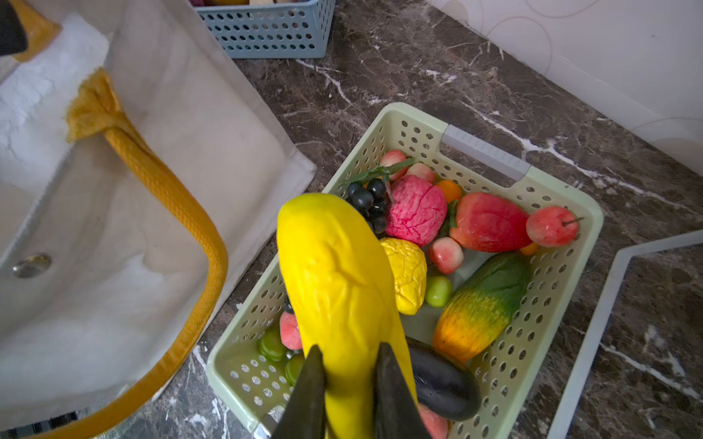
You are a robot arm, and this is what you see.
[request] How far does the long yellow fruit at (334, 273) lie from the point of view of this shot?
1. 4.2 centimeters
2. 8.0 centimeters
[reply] 2
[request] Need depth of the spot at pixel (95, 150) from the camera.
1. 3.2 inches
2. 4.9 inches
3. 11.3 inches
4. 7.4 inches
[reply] 2
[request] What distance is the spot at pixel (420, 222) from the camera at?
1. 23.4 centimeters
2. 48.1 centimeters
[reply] 1
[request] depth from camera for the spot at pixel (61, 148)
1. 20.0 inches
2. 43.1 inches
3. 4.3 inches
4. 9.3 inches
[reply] 3
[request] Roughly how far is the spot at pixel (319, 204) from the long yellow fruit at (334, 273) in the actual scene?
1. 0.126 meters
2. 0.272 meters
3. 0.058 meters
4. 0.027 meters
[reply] 4
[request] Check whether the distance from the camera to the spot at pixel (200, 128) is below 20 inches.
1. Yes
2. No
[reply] 1
